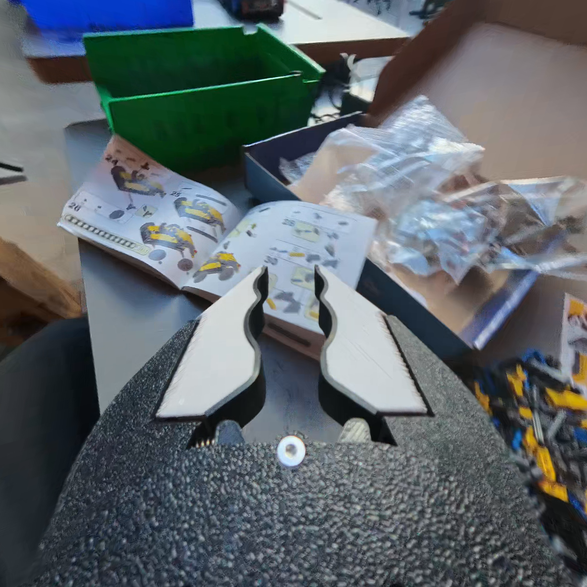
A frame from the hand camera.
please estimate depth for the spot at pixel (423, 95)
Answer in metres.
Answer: Roughly 0.352 m
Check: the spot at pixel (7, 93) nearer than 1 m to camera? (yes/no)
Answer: No
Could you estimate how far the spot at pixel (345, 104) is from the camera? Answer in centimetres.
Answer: Roughly 42.5 cm
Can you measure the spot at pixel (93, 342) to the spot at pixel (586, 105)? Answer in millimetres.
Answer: Roughly 628 mm
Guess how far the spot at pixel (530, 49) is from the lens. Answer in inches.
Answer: Roughly 13.7 in
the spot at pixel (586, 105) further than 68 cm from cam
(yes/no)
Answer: No
